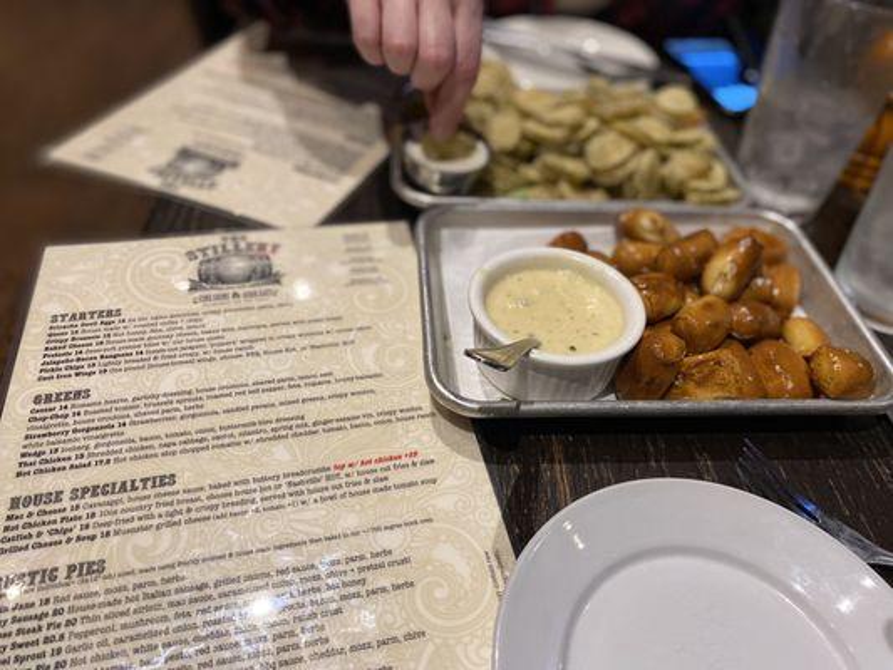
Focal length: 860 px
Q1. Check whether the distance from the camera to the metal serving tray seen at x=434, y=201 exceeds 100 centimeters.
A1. No.

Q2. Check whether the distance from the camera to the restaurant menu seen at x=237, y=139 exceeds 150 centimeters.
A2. No.

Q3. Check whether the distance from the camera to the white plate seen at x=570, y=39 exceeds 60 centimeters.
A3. Yes.

